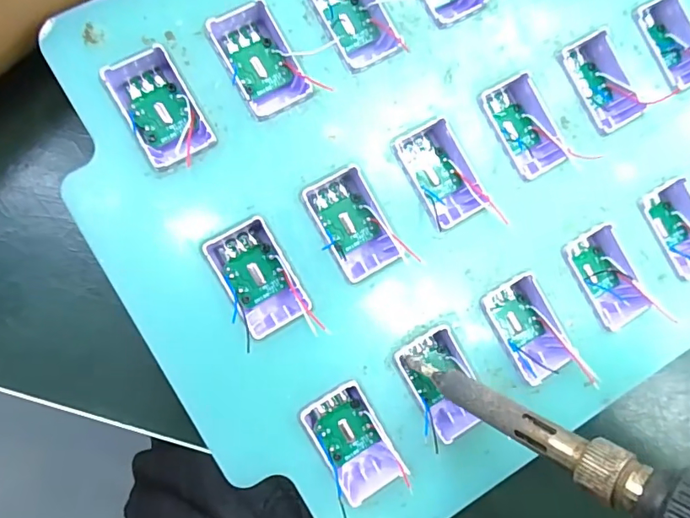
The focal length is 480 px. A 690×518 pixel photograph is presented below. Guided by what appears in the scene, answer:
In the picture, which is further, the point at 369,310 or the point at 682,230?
the point at 682,230

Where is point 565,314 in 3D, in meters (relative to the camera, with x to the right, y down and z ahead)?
(0.070, 0.018, 0.153)

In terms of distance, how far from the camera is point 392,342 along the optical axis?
144 millimetres

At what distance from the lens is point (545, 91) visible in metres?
0.155

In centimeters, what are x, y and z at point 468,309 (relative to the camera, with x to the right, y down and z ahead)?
(3.8, 1.5, 14.7)

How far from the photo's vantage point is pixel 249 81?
0.482 ft

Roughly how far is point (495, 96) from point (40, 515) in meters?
1.400

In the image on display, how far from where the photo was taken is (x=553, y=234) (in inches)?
6.03

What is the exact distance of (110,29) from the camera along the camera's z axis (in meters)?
0.135

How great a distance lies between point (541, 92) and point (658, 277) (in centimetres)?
7.2

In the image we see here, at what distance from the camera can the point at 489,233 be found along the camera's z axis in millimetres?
150

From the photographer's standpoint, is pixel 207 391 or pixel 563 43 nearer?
pixel 207 391

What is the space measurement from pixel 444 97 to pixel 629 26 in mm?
71

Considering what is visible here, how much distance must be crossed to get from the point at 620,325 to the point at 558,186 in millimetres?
48

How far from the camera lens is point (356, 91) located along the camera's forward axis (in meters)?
0.145

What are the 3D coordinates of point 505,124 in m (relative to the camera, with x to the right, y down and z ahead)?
(0.054, -0.045, 0.161)

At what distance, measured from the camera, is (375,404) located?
14.2 cm

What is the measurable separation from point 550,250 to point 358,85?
79mm

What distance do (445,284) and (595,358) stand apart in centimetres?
5.6

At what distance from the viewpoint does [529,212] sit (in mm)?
153

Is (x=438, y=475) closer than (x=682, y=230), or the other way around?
(x=438, y=475)
